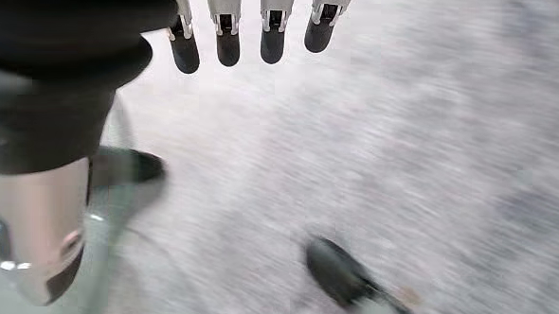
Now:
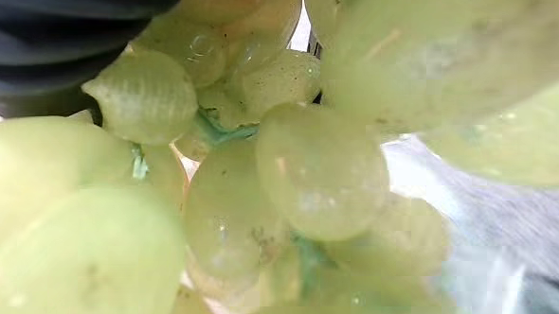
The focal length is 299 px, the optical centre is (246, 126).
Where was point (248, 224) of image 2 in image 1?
out of view
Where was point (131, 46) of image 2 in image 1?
out of view
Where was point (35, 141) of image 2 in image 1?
out of view
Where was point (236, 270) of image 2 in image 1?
out of view
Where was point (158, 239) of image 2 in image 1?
out of view
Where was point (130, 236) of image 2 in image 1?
out of view
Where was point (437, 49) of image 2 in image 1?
out of view
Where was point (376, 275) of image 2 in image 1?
out of view
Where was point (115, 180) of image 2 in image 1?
out of view
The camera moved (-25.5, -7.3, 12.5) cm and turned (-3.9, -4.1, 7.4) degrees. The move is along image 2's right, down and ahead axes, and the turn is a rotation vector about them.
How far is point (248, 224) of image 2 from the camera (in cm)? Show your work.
In image 1: out of view, so can't triangulate
Depth ≈ 6.9 cm
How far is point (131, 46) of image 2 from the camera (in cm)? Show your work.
In image 1: out of view, so can't triangulate
Depth ≈ 7.2 cm
